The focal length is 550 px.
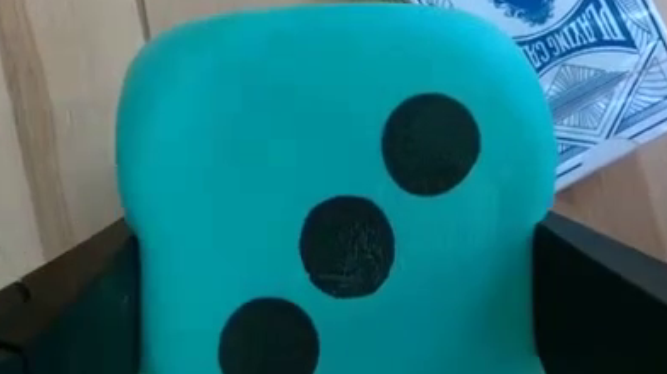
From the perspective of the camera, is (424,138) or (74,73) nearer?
(424,138)

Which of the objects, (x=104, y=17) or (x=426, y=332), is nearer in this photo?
(x=426, y=332)

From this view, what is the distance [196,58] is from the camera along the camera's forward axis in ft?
0.283

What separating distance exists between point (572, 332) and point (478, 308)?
0.015m

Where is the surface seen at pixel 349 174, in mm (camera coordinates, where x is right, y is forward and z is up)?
(2, 91, 2)

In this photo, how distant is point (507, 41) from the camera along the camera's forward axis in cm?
9.6

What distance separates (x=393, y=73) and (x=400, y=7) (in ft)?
0.038

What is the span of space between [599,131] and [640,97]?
0.62 inches

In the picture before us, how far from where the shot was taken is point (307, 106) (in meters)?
0.089

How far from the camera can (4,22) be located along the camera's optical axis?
0.513 ft

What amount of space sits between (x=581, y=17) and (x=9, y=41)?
168mm

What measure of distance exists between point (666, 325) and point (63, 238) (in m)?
0.153

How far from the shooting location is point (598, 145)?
162mm

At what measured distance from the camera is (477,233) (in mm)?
96

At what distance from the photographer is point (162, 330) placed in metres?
0.089

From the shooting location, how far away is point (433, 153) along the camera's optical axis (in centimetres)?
9.3

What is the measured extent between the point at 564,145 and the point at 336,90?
0.313 ft

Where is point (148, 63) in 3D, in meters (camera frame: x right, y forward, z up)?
(-0.030, 0.088, 0.020)

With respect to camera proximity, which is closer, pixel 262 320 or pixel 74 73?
pixel 262 320

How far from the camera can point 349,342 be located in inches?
3.71

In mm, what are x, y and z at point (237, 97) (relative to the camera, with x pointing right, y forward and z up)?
(-15, 87, 14)
